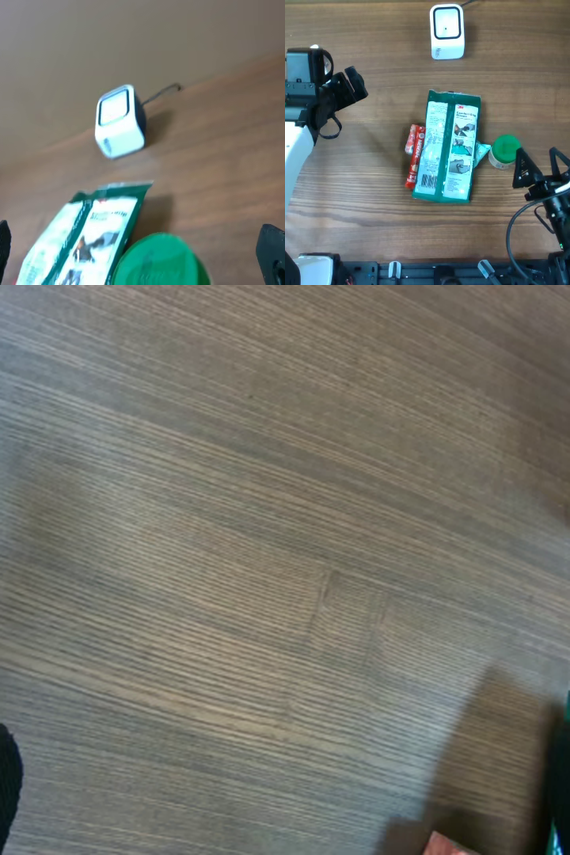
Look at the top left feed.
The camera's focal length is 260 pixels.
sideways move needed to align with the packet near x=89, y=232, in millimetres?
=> left: 52 millimetres
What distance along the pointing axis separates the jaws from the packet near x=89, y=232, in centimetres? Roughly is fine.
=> 15 centimetres
